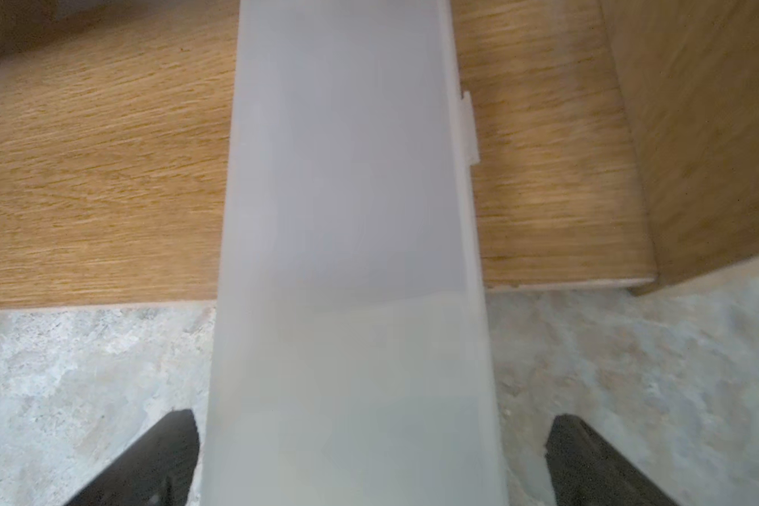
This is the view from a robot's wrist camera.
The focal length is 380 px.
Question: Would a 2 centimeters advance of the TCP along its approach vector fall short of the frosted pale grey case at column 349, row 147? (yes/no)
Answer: Yes.

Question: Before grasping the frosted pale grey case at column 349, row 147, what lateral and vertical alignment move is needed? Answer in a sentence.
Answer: Go 0.8 centimeters left and 5.3 centimeters up.

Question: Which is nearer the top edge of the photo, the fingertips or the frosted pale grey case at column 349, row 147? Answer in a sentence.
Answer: The frosted pale grey case at column 349, row 147 is nearer the top of the photo than the fingertips.

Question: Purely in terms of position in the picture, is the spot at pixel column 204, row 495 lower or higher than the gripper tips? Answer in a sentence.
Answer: The spot at pixel column 204, row 495 is lower in the picture.

